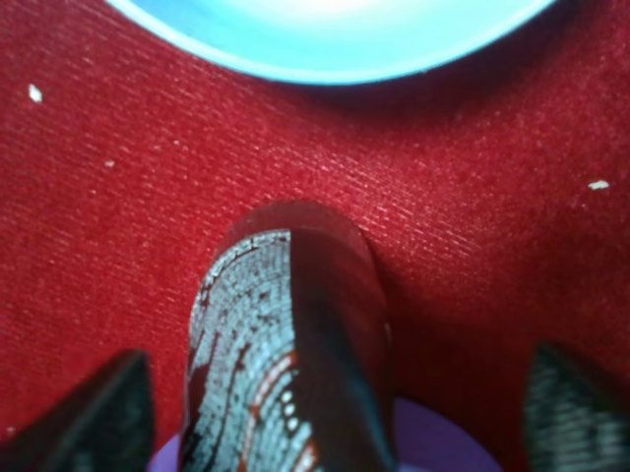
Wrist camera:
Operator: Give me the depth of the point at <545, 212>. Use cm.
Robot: The depth is 17.2 cm.
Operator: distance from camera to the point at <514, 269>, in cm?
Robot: About 17.8 cm.
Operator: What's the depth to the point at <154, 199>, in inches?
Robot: Maybe 6.7 in.
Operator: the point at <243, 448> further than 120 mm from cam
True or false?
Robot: false
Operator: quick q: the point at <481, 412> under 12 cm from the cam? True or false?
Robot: false
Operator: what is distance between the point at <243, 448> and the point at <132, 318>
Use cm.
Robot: Close to 11.1 cm.
